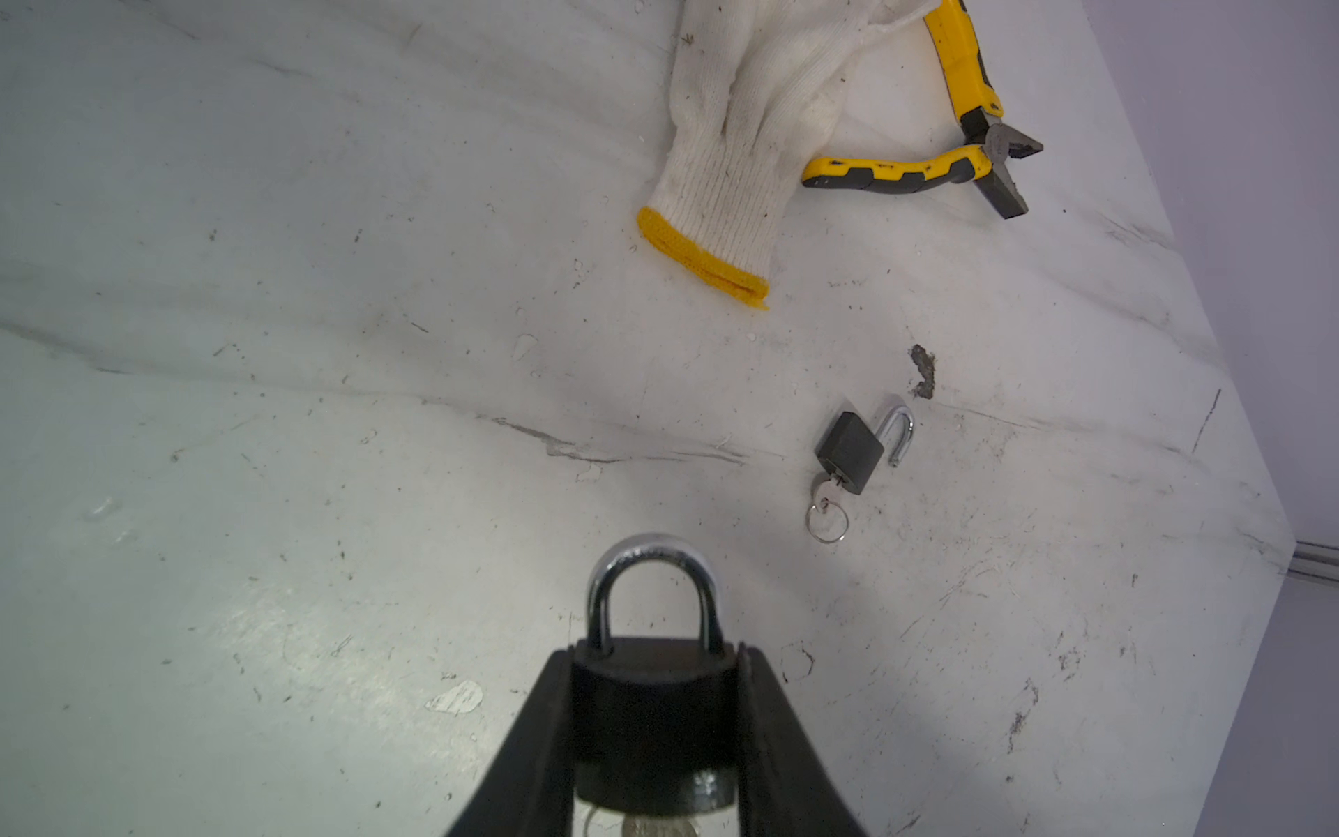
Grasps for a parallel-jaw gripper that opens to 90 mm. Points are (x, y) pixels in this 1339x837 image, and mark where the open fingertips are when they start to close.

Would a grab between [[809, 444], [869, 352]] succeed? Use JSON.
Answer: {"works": false, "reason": "slips"}

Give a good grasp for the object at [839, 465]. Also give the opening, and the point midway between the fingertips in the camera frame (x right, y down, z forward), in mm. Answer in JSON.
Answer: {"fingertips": [[824, 525], [863, 380]], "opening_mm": 75, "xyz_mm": [99, 20, 250]}

